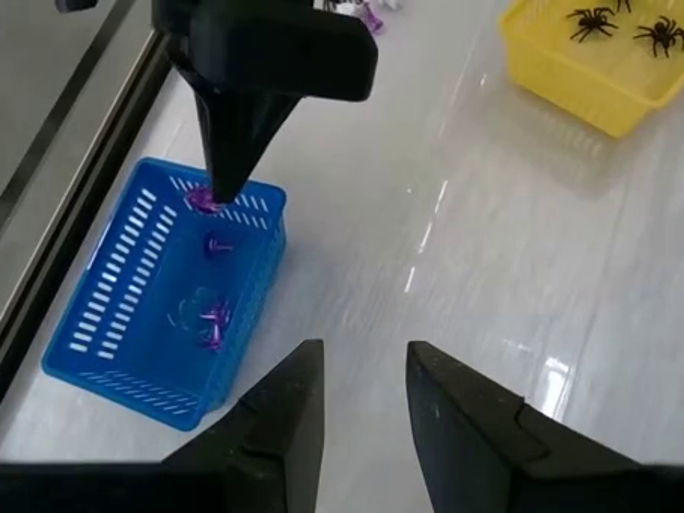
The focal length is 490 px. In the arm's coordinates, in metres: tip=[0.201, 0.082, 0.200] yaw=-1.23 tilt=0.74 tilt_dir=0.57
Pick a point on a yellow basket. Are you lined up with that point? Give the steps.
Yellow basket: pixel (600, 77)
Spot straight below the gripper: (407, 425)
Offset right in the picture ≈ 0.125 m
Offset up in the picture ≈ 0.186 m
Picture right, in the arm's axes = (cos(yaw), sin(yaw)) = (cos(-1.23), sin(-1.23)) = (0.334, -0.942)
Picture up, in the arm's axes = (-sin(yaw), cos(yaw)) = (0.942, 0.334)
Move = offset right × picture right + offset up × picture up = 0.125 × (0.334, -0.942) + 0.186 × (0.942, 0.334) = (0.217, -0.056) m
Goal = tip + move = (0.201, 0.082) + (0.217, -0.056) = (0.418, 0.026) m
Distance to move = √(0.217² + (-0.056)²) = 0.224 m
Lined up (within 0.02 m)? 0.224 ≥ 0.02, so no
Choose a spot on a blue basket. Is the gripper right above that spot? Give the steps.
Blue basket: pixel (128, 352)
Spot straight below the gripper: (407, 425)
Offset right in the picture ≈ -0.190 m
Offset up in the picture ≈ 0.050 m
Picture right, in the arm's axes = (cos(yaw), sin(yaw)) = (cos(-1.23), sin(-1.23)) = (0.334, -0.942)
Picture up, in the arm's axes = (-sin(yaw), cos(yaw)) = (0.942, 0.334)
Move = offset right × picture right + offset up × picture up = -0.190 × (0.334, -0.942) + 0.050 × (0.942, 0.334) = (-0.016, 0.196) m
Goal = tip + move = (0.201, 0.082) + (-0.016, 0.196) = (0.185, 0.278) m
Distance to move = √((-0.016)² + 0.196²) = 0.197 m
Lined up (within 0.02 m)? 0.197 ≥ 0.02, so no
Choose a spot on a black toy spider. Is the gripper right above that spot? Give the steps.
Black toy spider: pixel (665, 32)
Spot straight below the gripper: (407, 425)
Offset right in the picture ≈ 0.194 m
Offset up in the picture ≈ 0.258 m
Picture right, in the arm's axes = (cos(yaw), sin(yaw)) = (cos(-1.23), sin(-1.23)) = (0.334, -0.942)
Picture up, in the arm's axes = (-sin(yaw), cos(yaw)) = (0.942, 0.334)
Move = offset right × picture right + offset up × picture up = 0.194 × (0.334, -0.942) + 0.258 × (0.942, 0.334) = (0.308, -0.097) m
Goal = tip + move = (0.201, 0.082) + (0.308, -0.097) = (0.509, -0.015) m
Distance to move = √(0.308² + (-0.097)²) = 0.323 m
Lined up (within 0.02 m)? 0.323 ≥ 0.02, so no
